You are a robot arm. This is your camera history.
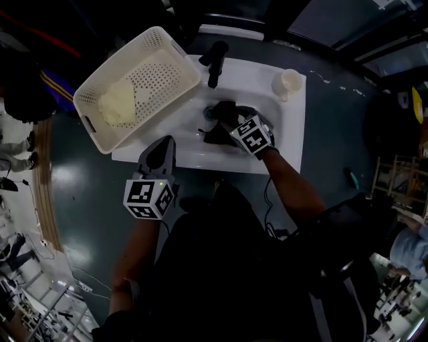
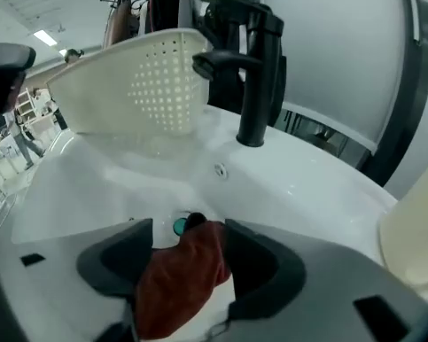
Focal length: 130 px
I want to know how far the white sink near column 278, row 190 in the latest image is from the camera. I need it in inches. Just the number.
6
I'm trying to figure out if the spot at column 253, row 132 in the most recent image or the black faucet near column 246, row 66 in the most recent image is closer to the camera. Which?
black faucet near column 246, row 66 in the most recent image
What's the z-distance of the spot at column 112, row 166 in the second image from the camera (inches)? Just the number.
11
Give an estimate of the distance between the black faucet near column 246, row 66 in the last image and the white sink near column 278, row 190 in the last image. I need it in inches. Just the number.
6
